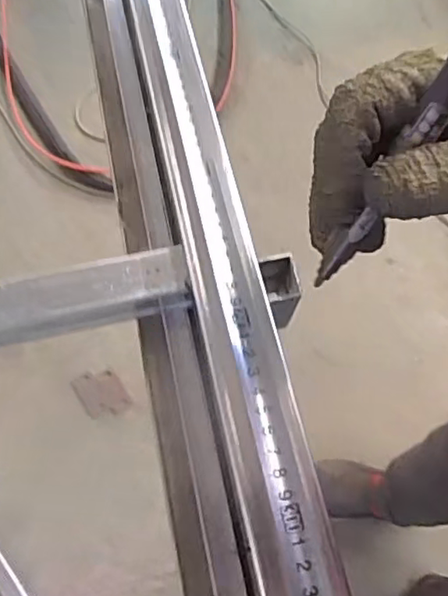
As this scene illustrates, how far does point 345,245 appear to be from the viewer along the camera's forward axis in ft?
0.865

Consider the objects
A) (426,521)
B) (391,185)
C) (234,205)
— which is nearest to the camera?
(391,185)

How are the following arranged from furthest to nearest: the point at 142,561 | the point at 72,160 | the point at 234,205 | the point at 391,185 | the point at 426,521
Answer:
the point at 72,160
the point at 142,561
the point at 426,521
the point at 234,205
the point at 391,185

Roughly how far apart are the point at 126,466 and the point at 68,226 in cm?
58.1

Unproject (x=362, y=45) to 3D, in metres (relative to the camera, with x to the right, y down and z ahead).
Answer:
(0.395, -0.719, 1.616)

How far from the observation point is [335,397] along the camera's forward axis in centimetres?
121.3

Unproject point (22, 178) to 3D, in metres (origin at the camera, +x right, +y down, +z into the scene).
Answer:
(-0.485, -0.291, 1.414)

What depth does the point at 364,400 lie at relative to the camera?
1.210 meters

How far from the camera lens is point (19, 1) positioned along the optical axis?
1.536 metres

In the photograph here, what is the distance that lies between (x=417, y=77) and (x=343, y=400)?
3.370 feet

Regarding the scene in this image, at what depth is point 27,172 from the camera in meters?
1.417

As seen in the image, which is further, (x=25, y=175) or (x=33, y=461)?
(x=25, y=175)

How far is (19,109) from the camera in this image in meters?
1.435

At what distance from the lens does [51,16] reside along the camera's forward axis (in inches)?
60.84

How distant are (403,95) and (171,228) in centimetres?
21.0

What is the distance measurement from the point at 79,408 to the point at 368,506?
560mm

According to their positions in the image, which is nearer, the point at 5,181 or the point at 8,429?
the point at 8,429

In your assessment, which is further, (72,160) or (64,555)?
(72,160)

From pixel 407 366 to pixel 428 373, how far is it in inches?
1.59

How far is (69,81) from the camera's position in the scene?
4.777 ft

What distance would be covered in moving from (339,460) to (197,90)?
36.04 inches

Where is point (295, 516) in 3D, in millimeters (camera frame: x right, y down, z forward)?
(33, 100, 289)

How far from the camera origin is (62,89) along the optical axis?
4.712ft
